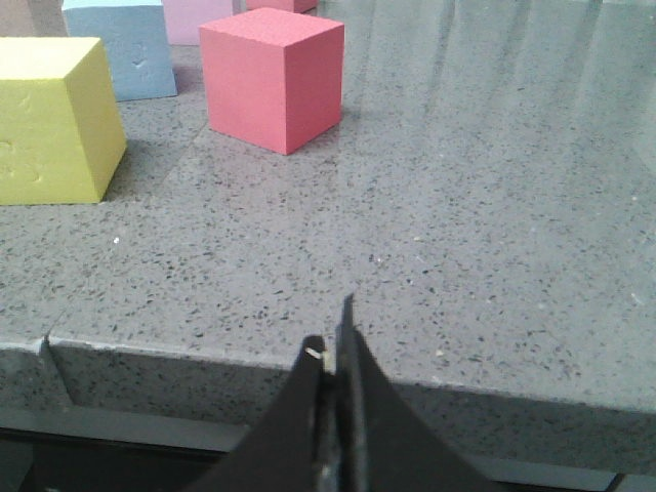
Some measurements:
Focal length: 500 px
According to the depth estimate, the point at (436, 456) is 7 centimetres from the camera.
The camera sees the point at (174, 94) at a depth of 36 centimetres.
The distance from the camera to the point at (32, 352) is 18 centimetres.
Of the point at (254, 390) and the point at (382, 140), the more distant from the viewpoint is the point at (382, 140).
